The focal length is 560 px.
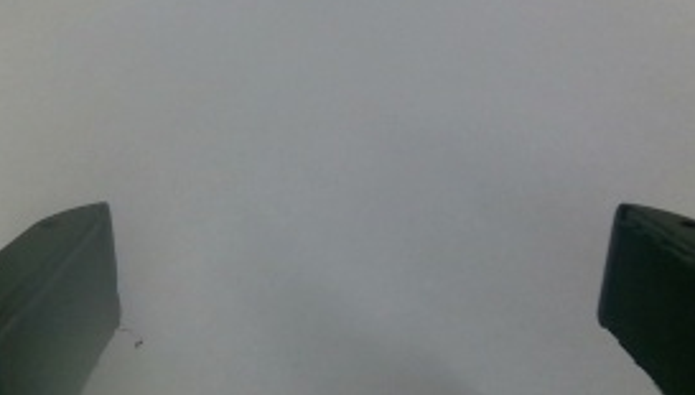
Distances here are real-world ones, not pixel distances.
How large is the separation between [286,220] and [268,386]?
0.053 meters

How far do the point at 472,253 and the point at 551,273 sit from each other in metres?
0.022

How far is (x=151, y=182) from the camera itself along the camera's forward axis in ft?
0.618

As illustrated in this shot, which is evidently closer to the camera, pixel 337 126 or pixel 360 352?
pixel 360 352

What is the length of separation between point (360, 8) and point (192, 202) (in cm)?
12.4

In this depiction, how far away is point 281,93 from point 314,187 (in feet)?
0.166

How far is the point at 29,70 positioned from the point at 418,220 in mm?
181

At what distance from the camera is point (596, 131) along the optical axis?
19.8 centimetres

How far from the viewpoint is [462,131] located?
0.200 m

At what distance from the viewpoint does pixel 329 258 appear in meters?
0.168

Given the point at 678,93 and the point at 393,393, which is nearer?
the point at 393,393

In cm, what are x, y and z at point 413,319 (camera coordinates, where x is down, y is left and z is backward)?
(3.4, -1.8, -15.5)

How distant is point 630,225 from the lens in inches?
3.47

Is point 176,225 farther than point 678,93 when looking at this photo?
No

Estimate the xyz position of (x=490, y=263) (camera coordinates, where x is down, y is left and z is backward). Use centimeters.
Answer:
(1.9, -4.1, -16.6)

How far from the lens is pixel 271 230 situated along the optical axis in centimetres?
17.5

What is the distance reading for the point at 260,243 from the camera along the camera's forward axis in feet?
0.562

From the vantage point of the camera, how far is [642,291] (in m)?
0.086

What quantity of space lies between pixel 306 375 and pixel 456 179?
81mm

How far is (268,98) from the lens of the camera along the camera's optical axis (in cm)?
21.4

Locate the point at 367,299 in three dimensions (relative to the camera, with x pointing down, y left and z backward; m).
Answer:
(0.029, -0.005, -0.159)

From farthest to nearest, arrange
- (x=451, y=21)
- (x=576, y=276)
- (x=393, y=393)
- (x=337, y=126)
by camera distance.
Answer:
(x=451, y=21)
(x=337, y=126)
(x=576, y=276)
(x=393, y=393)

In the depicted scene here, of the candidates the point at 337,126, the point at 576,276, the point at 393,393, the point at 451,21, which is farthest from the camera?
the point at 451,21
